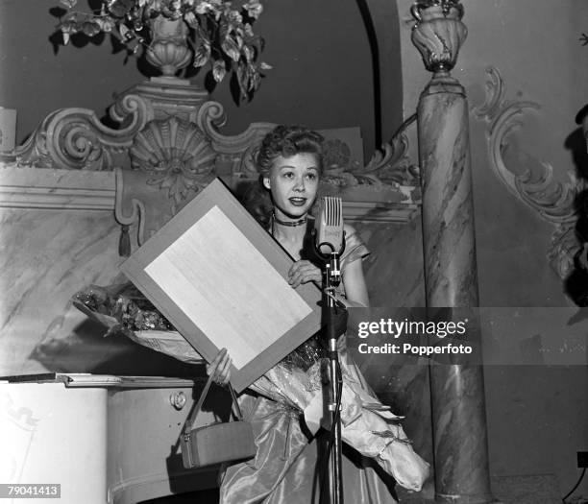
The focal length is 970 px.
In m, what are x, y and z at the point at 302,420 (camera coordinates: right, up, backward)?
(0.03, -0.53, -3.09)

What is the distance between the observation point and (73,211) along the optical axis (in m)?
4.55

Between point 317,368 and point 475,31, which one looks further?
point 475,31

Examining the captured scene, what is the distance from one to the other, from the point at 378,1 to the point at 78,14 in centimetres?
167

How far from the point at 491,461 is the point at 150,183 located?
89.2 inches

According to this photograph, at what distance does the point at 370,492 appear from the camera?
3033 millimetres

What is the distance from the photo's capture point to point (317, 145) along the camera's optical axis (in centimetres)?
328

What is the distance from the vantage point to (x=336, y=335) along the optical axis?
8.64ft

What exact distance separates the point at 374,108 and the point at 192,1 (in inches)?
61.3

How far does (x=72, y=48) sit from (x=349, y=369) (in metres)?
3.36

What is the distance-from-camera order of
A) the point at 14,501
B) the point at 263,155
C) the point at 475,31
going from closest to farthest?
1. the point at 14,501
2. the point at 263,155
3. the point at 475,31

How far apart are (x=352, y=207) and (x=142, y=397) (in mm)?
2083

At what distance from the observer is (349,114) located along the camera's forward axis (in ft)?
19.8

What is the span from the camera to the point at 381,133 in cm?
562

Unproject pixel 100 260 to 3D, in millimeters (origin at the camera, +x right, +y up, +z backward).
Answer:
(-905, -40, -4551)

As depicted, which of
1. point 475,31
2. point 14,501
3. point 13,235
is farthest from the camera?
point 475,31

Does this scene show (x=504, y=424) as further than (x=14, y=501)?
Yes

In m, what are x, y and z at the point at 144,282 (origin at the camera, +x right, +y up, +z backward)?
(-0.44, -0.09, -2.88)

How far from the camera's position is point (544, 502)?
495 centimetres

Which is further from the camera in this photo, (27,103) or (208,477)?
(27,103)

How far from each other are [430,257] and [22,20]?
107 inches

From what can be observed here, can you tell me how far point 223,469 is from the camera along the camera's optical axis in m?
3.11

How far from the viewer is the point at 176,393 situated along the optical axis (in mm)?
3338
